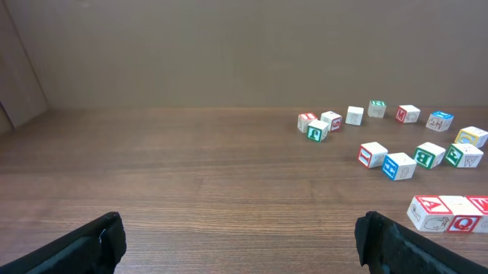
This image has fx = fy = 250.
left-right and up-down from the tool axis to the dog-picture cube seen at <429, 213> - Right 21.1 cm, then down 12.7 cm.
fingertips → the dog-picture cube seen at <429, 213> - 28.4 cm.
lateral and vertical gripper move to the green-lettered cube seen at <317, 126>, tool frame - Right 13.6 cm, then down 11.2 cm.
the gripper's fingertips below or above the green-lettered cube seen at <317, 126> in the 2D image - Below.
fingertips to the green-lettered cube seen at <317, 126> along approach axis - 35.2 cm.
